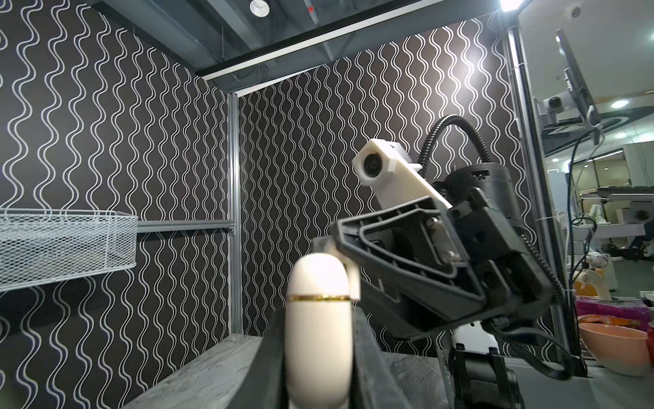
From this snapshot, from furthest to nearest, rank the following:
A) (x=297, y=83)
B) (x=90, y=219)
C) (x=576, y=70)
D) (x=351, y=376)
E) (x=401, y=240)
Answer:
(x=297, y=83) > (x=90, y=219) > (x=576, y=70) > (x=401, y=240) > (x=351, y=376)

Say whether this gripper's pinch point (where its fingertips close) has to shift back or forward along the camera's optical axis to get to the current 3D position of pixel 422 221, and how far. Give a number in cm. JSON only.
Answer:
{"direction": "forward", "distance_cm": 4.7}

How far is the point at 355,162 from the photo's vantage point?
0.682ft

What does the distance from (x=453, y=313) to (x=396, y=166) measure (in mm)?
107

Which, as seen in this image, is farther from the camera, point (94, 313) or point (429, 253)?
point (94, 313)

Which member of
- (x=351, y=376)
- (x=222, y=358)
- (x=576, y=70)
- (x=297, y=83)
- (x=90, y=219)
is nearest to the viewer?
(x=351, y=376)

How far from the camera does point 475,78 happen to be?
0.694m

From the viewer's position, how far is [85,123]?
56.2 centimetres

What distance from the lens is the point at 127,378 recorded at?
58.1cm

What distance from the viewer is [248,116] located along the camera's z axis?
101.6 centimetres

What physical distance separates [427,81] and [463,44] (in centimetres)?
14.1

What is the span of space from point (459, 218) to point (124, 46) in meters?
0.935

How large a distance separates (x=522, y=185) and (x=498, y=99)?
0.244 meters

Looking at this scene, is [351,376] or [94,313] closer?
[351,376]

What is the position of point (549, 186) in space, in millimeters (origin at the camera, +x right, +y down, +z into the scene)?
(584, -10, 583)

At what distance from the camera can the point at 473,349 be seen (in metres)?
0.372

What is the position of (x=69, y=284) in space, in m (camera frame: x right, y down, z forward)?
(-0.557, 0.193, 0.506)

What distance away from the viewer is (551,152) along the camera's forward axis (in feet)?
1.984

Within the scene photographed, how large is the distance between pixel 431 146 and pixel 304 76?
801mm

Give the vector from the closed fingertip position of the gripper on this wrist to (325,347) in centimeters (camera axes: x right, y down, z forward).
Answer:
(0.2, -0.9, -2.8)

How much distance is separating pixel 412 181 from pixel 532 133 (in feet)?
2.184

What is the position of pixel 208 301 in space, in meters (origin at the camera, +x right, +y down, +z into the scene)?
(-0.411, 0.374, 0.832)

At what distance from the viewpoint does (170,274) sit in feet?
2.347

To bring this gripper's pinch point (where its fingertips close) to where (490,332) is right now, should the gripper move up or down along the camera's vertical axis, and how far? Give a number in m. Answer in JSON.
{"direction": "down", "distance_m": 0.039}

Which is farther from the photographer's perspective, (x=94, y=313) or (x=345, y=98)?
(x=345, y=98)

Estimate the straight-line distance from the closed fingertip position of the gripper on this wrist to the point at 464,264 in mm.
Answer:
82

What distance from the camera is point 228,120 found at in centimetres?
102.6
